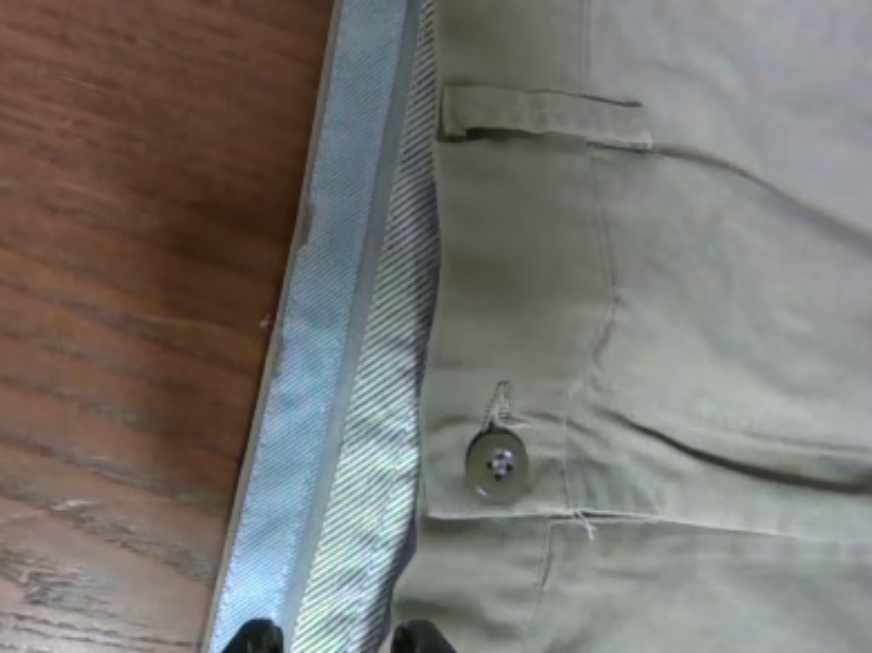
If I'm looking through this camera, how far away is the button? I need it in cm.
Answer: Approx. 17.7cm
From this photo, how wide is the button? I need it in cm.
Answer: Approx. 1.5cm
